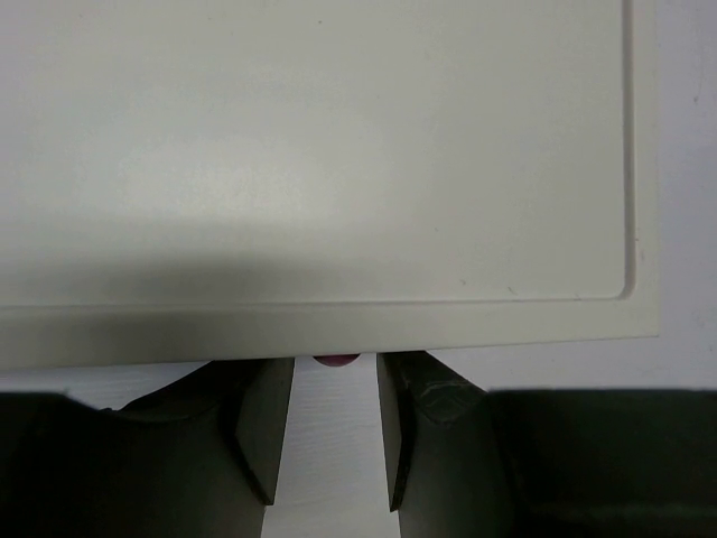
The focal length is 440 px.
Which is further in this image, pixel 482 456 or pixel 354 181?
pixel 354 181

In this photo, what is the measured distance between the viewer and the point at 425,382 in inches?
3.40

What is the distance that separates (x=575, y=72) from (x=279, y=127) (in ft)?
0.252

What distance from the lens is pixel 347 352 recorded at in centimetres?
8.8

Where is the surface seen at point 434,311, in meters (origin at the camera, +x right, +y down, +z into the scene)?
(0.018, 0.008, 0.094)

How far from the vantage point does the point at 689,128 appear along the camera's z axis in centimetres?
35.5

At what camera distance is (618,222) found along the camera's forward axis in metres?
0.113

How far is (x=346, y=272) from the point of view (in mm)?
89

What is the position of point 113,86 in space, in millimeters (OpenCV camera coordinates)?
(-42, -33, 77)

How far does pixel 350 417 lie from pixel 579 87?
0.205 m

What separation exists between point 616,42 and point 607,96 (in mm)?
15

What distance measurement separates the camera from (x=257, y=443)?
3.77 inches

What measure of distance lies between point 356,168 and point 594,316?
70 mm

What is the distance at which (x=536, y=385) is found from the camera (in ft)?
0.981

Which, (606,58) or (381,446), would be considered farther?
(381,446)

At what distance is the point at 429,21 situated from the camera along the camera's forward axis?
0.096 meters

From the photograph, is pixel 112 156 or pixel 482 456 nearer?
pixel 482 456
